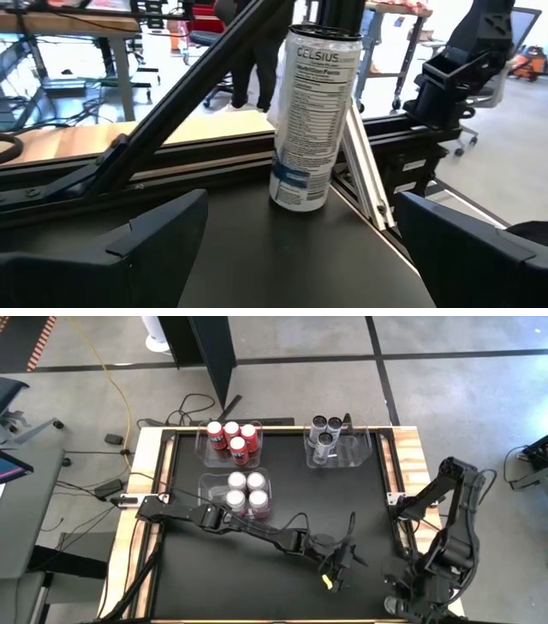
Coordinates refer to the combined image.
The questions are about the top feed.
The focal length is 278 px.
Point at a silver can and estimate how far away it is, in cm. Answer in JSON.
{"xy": [308, 120], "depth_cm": 22.0}
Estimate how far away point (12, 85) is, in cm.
170.2
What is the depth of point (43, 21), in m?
1.20
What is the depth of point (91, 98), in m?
1.97
